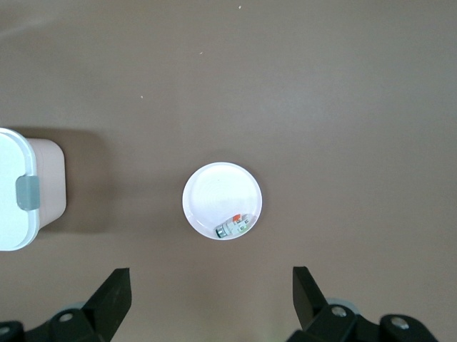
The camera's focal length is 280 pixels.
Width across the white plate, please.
Approximately 18.6 cm.

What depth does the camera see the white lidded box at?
Somewhere near 51.5 cm.

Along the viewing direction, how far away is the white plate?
Maybe 64.9 cm.

